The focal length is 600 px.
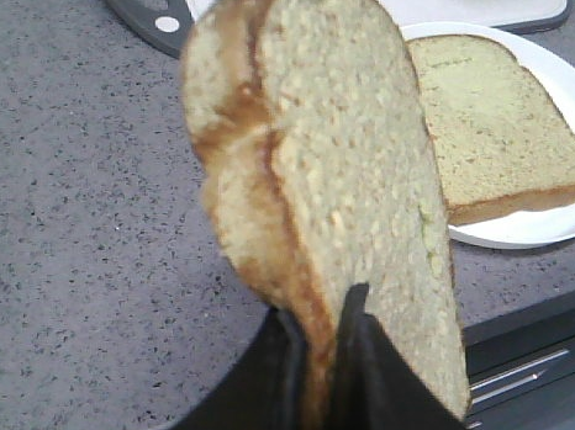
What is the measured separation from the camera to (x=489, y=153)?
345 millimetres

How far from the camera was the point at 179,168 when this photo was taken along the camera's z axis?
13.63 inches

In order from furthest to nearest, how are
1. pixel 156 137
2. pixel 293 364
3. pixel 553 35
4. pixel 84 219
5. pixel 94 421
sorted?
1. pixel 553 35
2. pixel 156 137
3. pixel 84 219
4. pixel 94 421
5. pixel 293 364

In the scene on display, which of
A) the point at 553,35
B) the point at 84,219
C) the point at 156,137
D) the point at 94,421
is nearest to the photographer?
the point at 94,421

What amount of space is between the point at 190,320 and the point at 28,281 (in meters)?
0.078

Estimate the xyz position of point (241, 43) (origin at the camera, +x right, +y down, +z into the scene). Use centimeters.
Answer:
(-0.8, -3.0, 10.8)

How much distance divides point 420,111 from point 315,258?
72mm

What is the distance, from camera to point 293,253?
0.352ft

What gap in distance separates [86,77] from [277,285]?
31.1 centimetres

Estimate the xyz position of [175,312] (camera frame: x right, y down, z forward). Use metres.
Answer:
(-0.054, 0.047, 0.296)

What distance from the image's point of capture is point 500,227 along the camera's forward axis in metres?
0.337

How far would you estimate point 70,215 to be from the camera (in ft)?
1.056

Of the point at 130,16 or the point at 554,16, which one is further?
the point at 554,16

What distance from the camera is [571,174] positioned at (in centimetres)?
34.4

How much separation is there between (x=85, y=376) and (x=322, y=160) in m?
0.200

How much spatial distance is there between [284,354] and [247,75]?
4.8 centimetres

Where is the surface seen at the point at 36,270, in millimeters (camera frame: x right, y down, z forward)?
(-120, 27, 301)

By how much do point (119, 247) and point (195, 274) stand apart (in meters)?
0.041

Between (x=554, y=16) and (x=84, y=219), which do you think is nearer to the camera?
(x=84, y=219)

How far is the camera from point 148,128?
360 mm

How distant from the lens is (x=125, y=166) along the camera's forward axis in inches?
13.50

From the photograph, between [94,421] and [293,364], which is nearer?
[293,364]

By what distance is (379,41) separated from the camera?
14.8 cm
